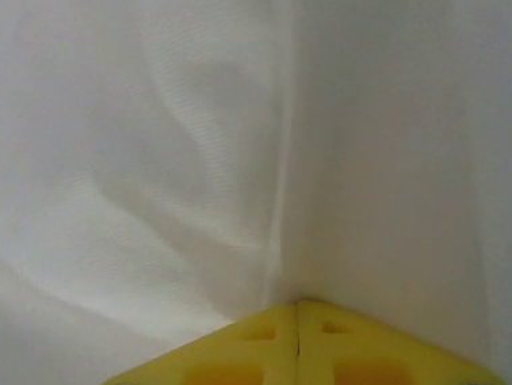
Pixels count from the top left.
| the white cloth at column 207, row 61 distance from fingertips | 0.05 m |
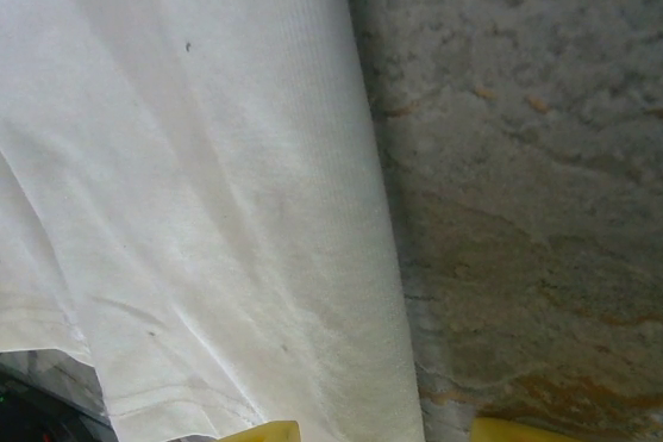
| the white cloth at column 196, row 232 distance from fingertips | 0.06 m |
